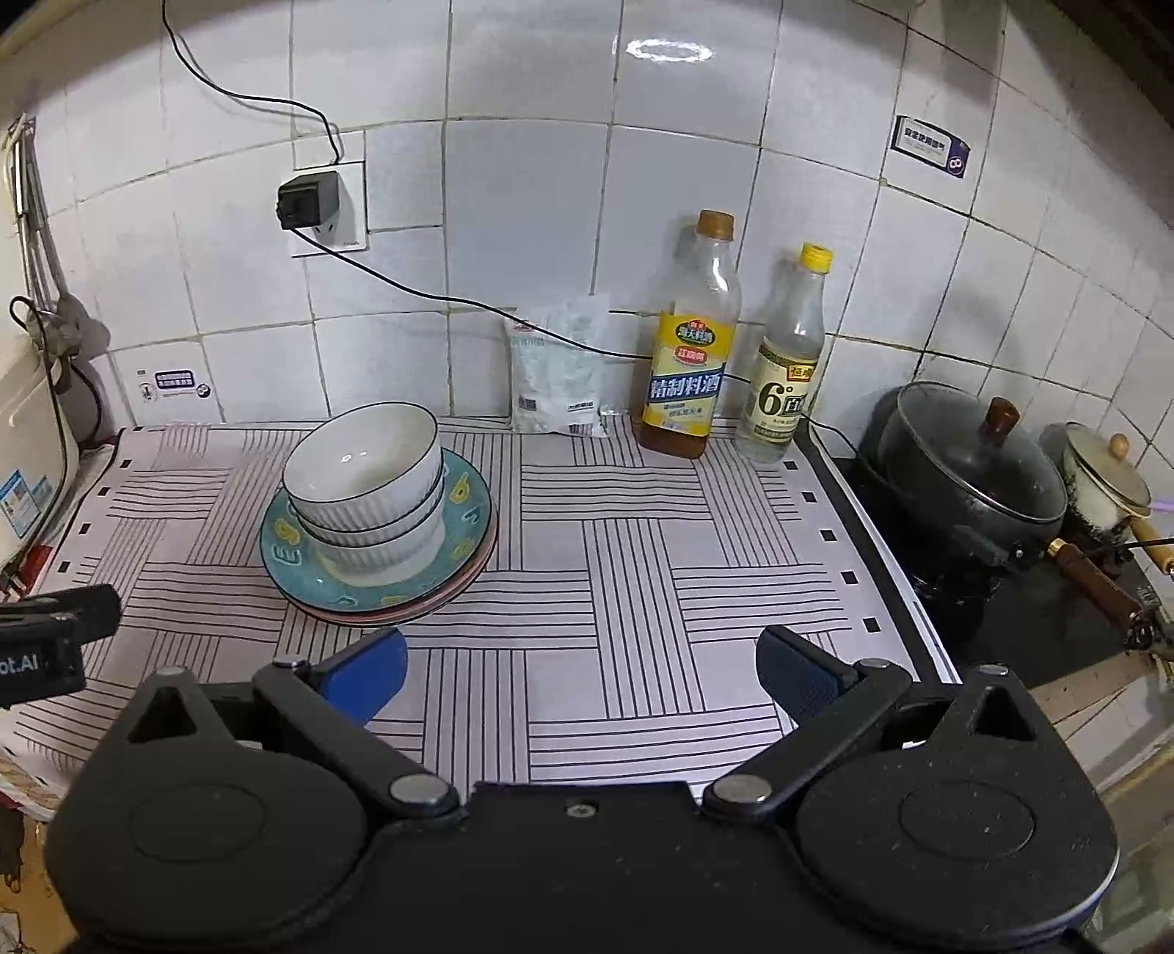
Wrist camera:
Seen from the wrist camera, is moving the yellow cap near (817, 260) toward the white ribbed bowl near (365, 468) a move to the right or to the left?
=> Left
With the yellow label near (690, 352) as the goal, is the required motion of the white ribbed bowl near (365, 468) to the left or to the right in the image?
=> Right
Please say whether the yellow label is too wide for gripper fingers that open to 10 cm. Reply YES or NO.
=> NO
Down or up in the picture: which way must the white ribbed bowl near (365, 468) go to end up at the yellow cap near (817, 260)?
=> Up
